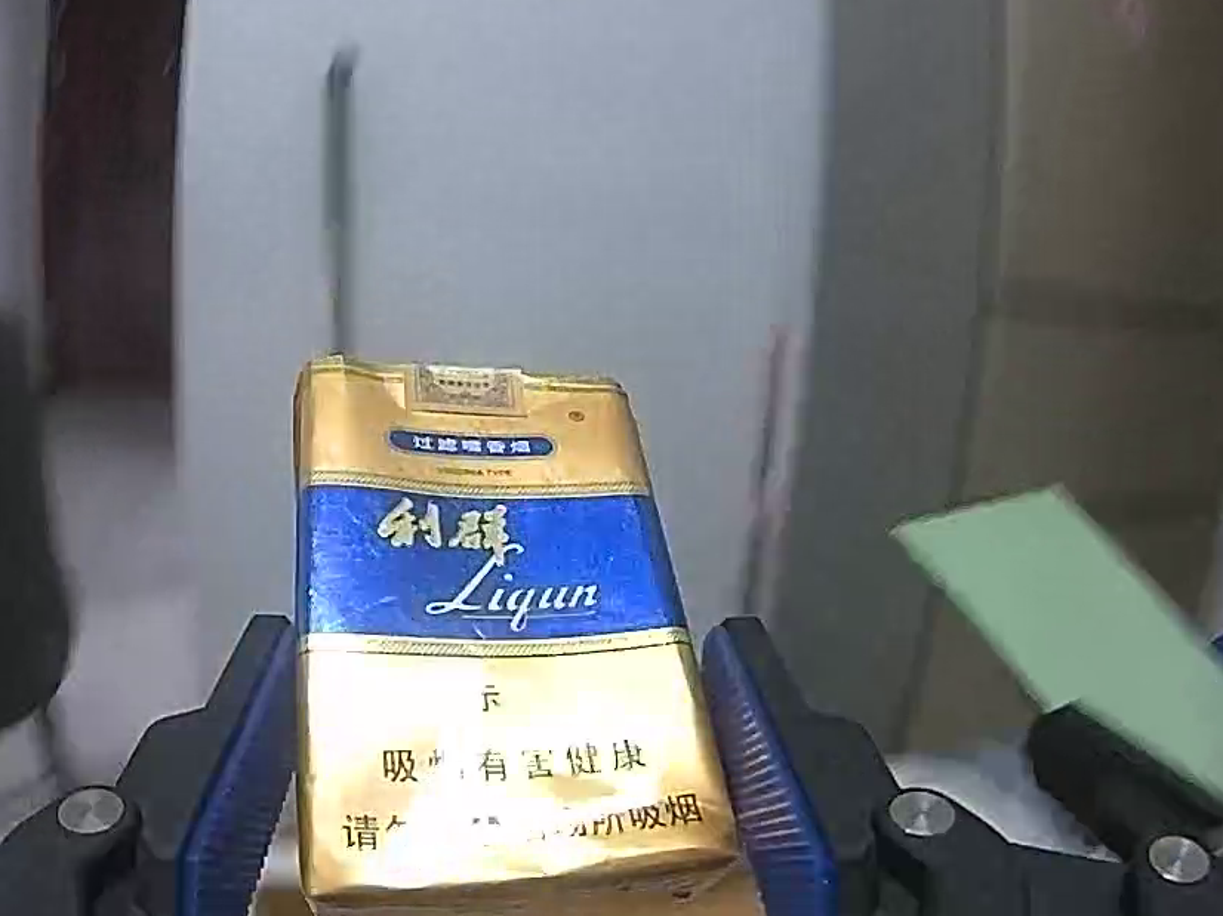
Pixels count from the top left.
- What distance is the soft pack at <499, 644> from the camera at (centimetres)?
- 12 centimetres
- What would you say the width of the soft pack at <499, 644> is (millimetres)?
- 53 millimetres
